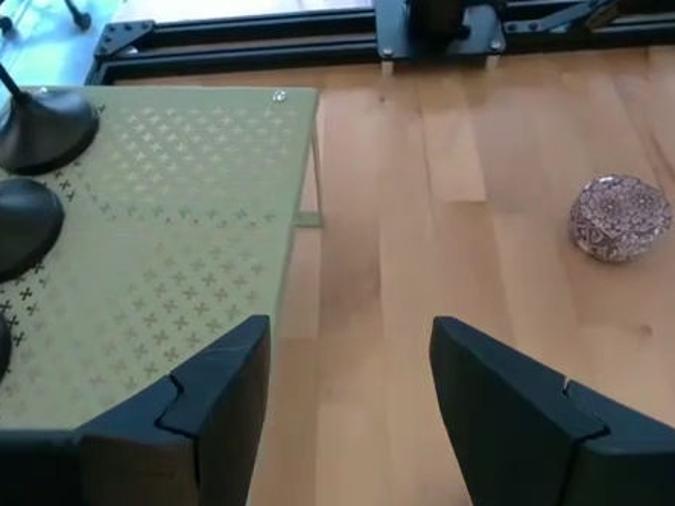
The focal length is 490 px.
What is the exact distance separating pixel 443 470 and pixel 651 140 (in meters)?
0.344

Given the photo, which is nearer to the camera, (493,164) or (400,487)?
(400,487)

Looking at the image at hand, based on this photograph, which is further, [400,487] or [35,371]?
[400,487]

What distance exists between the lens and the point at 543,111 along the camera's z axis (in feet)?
1.559

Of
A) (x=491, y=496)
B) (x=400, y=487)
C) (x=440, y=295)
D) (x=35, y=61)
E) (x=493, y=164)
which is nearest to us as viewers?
(x=491, y=496)

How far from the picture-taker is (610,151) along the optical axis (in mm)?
446

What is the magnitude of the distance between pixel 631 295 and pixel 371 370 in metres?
0.199

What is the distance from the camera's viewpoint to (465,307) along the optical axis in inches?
14.68

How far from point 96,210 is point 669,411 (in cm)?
37.6

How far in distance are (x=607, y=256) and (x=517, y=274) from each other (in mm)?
64

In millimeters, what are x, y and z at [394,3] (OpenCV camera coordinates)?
(61, -272, 538)

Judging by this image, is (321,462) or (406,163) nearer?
(321,462)

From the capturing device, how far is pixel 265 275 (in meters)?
0.240

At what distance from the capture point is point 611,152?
0.445 m

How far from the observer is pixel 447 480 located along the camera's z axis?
312mm

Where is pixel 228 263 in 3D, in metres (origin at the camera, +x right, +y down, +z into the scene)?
(-0.055, 0.005, 0.244)

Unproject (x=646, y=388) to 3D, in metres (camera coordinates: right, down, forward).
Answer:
(0.204, 0.089, 0.337)

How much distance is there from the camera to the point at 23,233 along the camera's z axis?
24.6 cm

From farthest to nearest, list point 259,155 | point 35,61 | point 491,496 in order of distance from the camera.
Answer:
point 35,61
point 259,155
point 491,496

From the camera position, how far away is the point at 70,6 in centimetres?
204.1

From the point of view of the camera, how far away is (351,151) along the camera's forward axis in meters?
0.461

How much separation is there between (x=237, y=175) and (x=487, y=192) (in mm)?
239

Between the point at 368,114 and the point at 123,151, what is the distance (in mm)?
263
